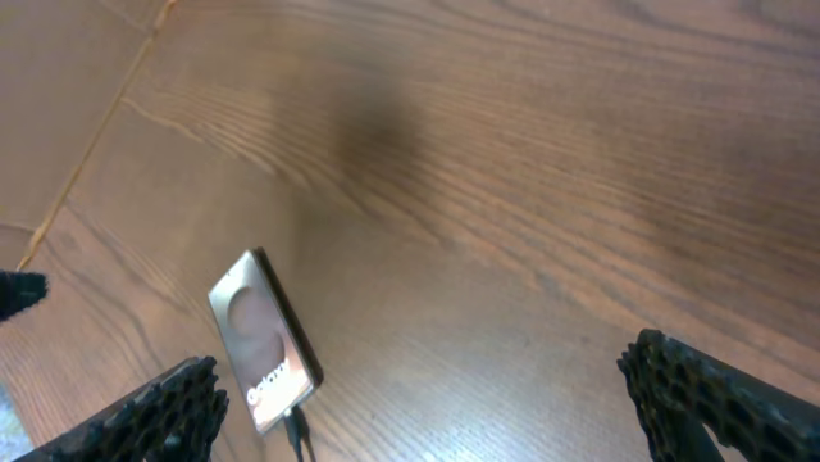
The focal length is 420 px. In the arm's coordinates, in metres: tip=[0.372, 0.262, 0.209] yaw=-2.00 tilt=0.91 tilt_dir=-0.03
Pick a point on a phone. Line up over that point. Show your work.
Phone: at (274, 372)
Where the gripper would land: (551, 395)
Error right in the picture ≈ -0.233 m
Error up in the picture ≈ 0.017 m
Picture right, in the arm's axes = (cos(yaw), sin(yaw)) = (cos(-2.00), sin(-2.00)) = (-0.416, -0.909)
Picture up, in the arm's axes = (-sin(yaw), cos(yaw)) = (0.909, -0.416)
Move = error right × picture right + error up × picture up = -0.233 × (-0.416, -0.909) + 0.017 × (0.909, -0.416) = (0.112, 0.205) m
Target = tip + move = (0.372, 0.262) + (0.112, 0.205) = (0.484, 0.467) m
Distance to move = √(0.112² + 0.205²) = 0.234 m
Already lined up (within 0.02 m)? 0.234 ≥ 0.02, so no
